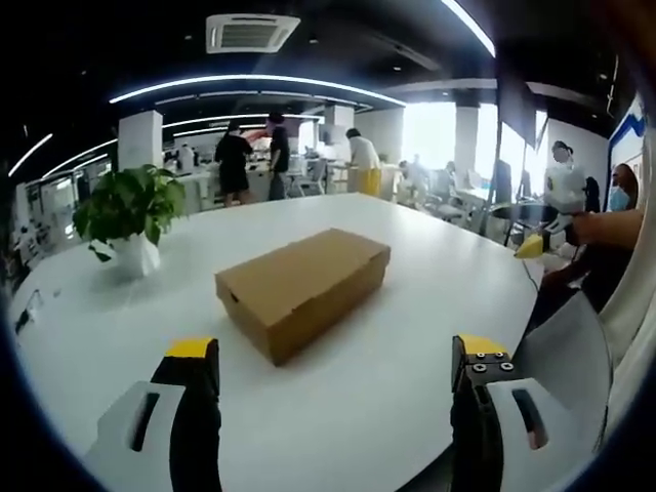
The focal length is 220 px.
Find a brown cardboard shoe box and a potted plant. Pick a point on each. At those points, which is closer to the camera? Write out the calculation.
Brown cardboard shoe box: pixel (288, 294), depth ≈ 28.4 cm
Potted plant: pixel (154, 200), depth ≈ 40.5 cm
Depths: 28.4 < 40.5
Answer: brown cardboard shoe box
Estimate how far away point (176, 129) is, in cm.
439.0
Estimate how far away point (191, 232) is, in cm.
71.2
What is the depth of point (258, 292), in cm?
28.3
